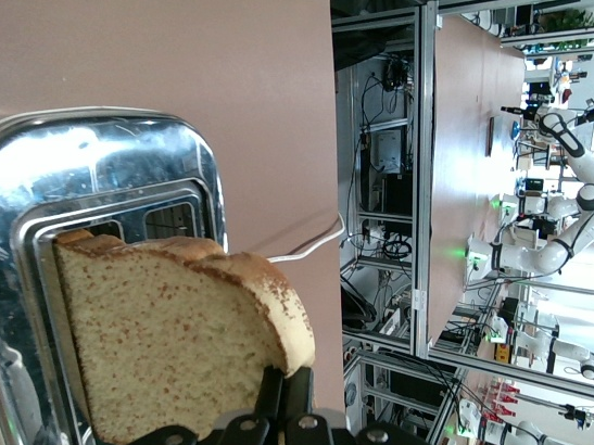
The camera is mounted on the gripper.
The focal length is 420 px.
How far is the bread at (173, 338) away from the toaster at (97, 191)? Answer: ~8.8 cm
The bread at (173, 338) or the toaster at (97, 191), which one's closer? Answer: the bread
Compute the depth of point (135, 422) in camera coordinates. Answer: ~20.5 cm
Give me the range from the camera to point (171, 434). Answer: ~10.9 cm
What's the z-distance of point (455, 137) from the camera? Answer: ~147.2 cm
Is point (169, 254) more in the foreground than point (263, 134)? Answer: yes
